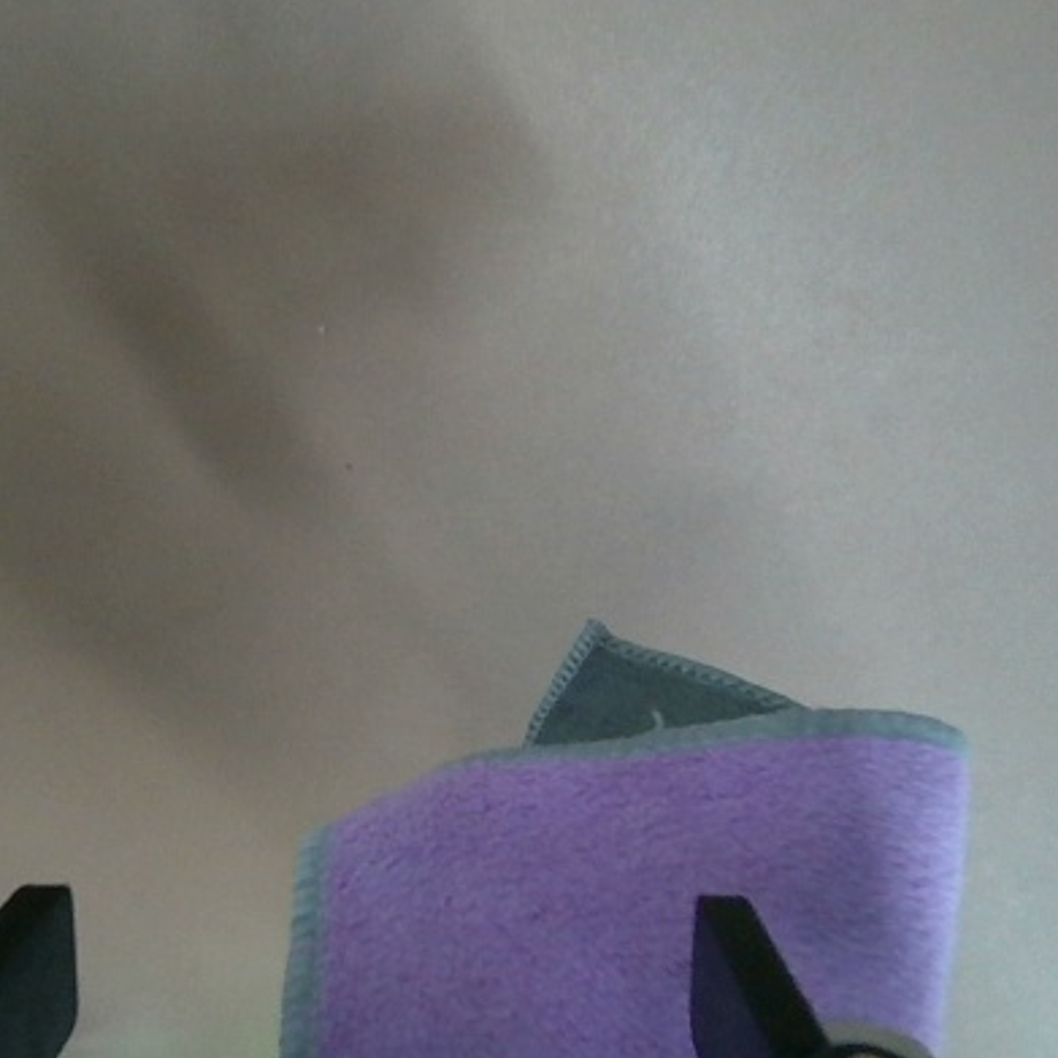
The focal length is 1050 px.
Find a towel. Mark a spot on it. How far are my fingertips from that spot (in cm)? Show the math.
Where the fingertips would meet: pixel (386, 952), depth ≈ 16.4 cm
Towel: pixel (488, 961), depth ≈ 19.2 cm
Forward = object depth − fingertip depth = 19.2 − 16.4 = 2.8 cm
Right of the fingertips ≈ 1.7 cm
Down from the fingertips ≈ 1.2 cm
Straight-line distance = √(forward² + right² + down²) = √(2.8² + 1.7² + 1.2²) = 3.5 cm
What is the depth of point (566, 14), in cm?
29.4
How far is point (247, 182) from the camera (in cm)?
31.6
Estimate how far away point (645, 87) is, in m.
0.307
